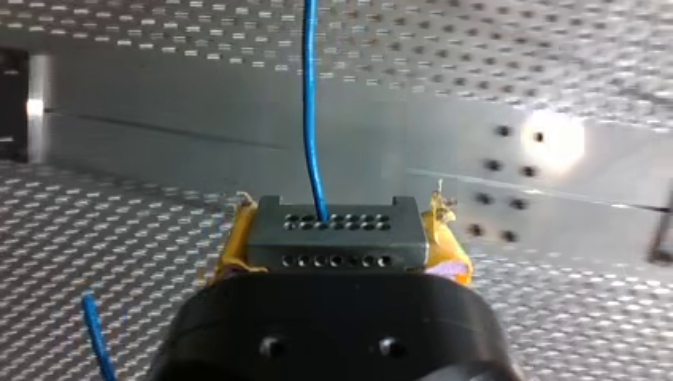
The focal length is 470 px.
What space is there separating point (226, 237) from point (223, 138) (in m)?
0.09

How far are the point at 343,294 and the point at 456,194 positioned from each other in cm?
36.1

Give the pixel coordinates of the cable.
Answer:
[310, 96]

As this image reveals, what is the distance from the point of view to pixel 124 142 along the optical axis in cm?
43.5

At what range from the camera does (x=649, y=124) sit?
0.40 m

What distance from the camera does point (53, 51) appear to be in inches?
16.53

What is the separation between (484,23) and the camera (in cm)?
38.9

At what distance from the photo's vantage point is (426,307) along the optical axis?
79 mm

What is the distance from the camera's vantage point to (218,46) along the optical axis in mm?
409

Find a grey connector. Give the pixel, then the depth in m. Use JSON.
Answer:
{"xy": [334, 219], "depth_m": 0.118}

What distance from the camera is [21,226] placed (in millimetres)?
462

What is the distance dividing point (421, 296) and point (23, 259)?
0.51m

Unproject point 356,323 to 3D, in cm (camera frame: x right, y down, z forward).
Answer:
(0.3, 2.0, 7.6)

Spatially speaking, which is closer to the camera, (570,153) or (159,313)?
(570,153)

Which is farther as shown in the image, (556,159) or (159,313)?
(159,313)

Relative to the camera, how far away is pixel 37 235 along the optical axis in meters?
0.46

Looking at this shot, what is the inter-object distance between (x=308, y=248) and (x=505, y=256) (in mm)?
367

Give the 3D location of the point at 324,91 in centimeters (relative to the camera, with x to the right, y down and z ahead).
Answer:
(-0.9, -9.1, 41.2)

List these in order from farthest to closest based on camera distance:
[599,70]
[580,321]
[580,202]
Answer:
[580,321], [580,202], [599,70]
